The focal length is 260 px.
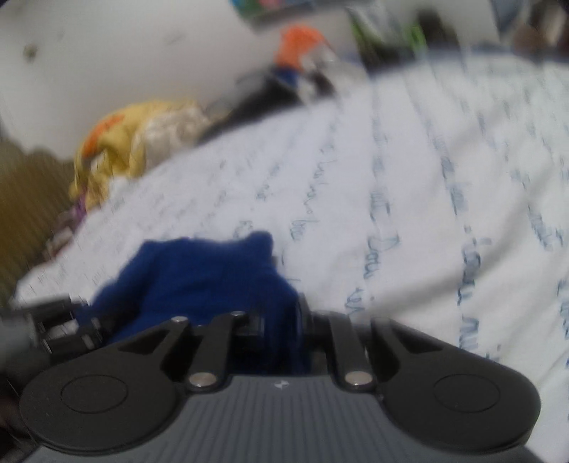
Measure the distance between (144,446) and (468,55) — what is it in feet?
2.434

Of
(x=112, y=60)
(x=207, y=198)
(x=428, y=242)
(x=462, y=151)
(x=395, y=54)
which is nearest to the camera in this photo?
(x=428, y=242)

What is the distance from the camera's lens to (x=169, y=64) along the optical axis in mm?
1608

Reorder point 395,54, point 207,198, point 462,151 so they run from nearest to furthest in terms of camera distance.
point 462,151 → point 207,198 → point 395,54

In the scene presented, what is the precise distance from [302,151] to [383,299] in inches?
9.85

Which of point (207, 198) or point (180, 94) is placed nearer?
point (207, 198)

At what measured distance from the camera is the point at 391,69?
49.8 cm

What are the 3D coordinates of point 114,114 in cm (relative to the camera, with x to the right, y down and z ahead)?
(-65.5, -48.7, 80.2)

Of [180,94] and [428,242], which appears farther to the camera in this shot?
[180,94]

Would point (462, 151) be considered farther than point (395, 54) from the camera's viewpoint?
No

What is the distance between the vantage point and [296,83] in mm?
626

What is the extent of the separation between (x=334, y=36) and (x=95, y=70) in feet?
6.591

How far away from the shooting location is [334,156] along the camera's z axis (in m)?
0.291

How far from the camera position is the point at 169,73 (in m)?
1.650

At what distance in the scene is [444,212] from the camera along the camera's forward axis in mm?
162

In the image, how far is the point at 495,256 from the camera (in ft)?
0.391

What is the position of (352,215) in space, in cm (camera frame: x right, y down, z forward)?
(5.6, -1.9, 20.6)

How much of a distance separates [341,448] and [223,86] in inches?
87.63

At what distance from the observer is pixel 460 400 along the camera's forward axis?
1.54 inches

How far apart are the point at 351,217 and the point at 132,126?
94.3 centimetres

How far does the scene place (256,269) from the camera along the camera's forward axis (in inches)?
6.12

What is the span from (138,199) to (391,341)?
618mm

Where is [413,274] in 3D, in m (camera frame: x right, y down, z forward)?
(0.078, 0.021, 0.143)
